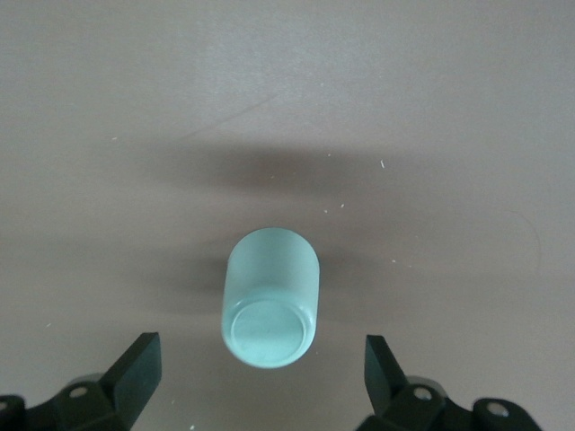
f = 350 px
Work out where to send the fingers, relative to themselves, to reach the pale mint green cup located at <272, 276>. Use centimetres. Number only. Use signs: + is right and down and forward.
(+0.1, -1.9, +4.6)

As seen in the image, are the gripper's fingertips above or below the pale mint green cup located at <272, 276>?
below

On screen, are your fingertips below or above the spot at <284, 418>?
above

